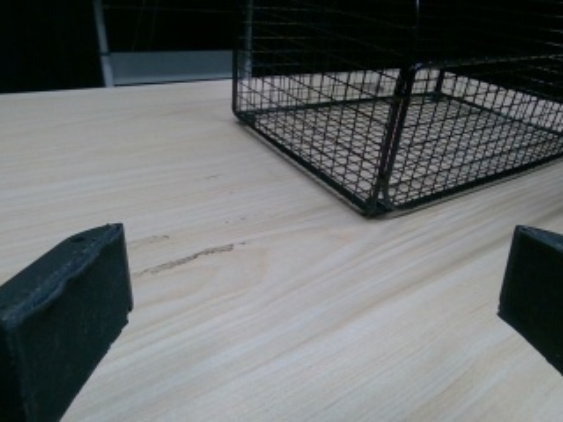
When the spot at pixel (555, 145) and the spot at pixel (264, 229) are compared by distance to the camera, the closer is the spot at pixel (264, 229).
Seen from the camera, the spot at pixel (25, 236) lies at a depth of 22 centimeters.
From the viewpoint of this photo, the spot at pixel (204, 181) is 28 centimeters away.
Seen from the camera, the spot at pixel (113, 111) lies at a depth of 40 centimeters.
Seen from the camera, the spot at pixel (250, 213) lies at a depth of 25 centimeters.
